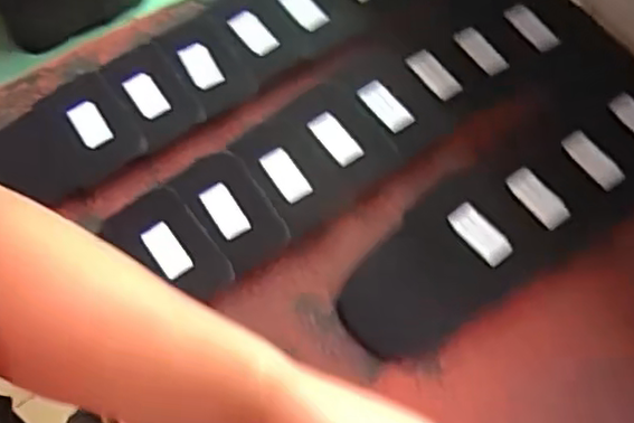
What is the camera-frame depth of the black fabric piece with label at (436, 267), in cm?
53.2
